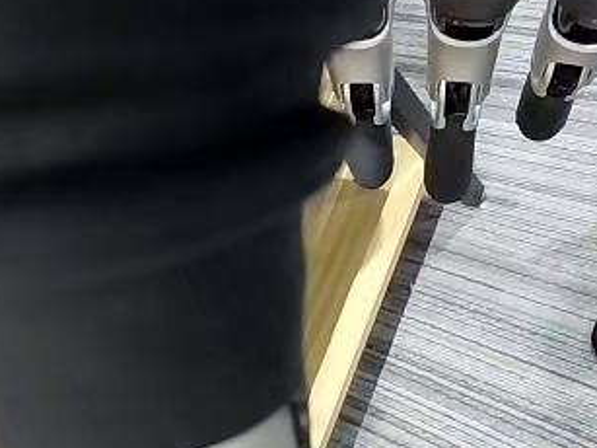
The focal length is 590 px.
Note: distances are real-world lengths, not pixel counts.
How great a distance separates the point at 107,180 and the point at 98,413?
0.071 feet

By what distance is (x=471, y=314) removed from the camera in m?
0.587

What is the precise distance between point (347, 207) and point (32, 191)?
0.521m

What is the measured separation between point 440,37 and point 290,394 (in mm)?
86

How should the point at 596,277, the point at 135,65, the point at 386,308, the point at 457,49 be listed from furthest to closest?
the point at 386,308, the point at 596,277, the point at 457,49, the point at 135,65

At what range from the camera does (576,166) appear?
0.565 metres

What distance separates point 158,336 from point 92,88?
0.022 metres

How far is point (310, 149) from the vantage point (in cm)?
6.2

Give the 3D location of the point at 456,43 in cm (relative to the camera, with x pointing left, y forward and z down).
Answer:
(-3.3, 12.1, -3.8)

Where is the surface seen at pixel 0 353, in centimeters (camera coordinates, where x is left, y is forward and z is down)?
(2.5, 5.6, 1.1)

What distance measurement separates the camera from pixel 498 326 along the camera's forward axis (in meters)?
0.568

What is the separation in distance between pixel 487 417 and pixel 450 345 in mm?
80

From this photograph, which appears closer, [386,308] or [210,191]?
[210,191]

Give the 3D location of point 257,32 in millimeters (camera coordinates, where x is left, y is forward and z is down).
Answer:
(4, 53, -17)

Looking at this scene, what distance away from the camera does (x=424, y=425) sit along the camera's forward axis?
0.584 meters

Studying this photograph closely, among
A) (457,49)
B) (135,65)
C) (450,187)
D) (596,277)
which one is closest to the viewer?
(135,65)

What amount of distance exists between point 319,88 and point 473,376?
559 millimetres

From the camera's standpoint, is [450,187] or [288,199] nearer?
[288,199]

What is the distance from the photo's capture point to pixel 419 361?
607 millimetres

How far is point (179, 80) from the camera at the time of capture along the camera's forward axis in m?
0.052

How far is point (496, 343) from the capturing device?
56.4cm

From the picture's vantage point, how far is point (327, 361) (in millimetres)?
549
